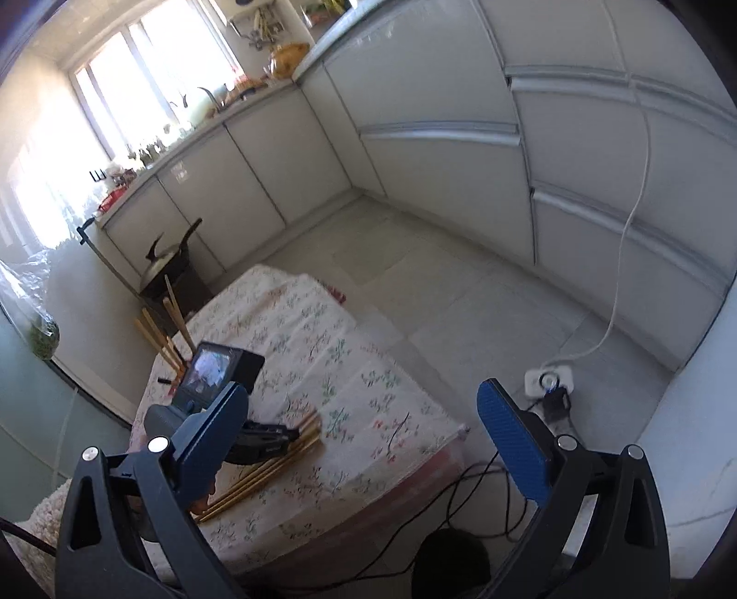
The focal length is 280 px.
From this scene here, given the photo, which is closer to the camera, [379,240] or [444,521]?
[444,521]

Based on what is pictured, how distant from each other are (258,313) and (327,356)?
246 millimetres

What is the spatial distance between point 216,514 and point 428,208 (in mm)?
973

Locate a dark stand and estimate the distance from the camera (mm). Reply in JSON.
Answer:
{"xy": [192, 289], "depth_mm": 1091}

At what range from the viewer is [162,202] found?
104.0 cm

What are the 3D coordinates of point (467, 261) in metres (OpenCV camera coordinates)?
(0.312, -0.132, 0.811)

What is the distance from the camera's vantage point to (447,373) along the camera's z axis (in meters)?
0.59

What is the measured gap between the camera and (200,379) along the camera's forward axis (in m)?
0.23

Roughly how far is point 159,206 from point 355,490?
4.642ft

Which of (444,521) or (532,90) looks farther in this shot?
(444,521)

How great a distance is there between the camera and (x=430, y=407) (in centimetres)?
30.1

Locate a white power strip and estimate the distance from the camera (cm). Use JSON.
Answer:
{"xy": [547, 383], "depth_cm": 42.8}

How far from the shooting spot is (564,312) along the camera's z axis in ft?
1.80

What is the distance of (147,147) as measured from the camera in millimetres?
1229

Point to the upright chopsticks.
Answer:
[158,328]

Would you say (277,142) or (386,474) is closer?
(386,474)

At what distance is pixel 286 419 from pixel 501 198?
0.60 m

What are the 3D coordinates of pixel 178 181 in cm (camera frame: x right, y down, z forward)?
(-87.0, -58.0, 103.3)

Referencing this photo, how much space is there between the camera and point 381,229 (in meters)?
1.15

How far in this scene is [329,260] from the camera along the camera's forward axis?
1.15 m
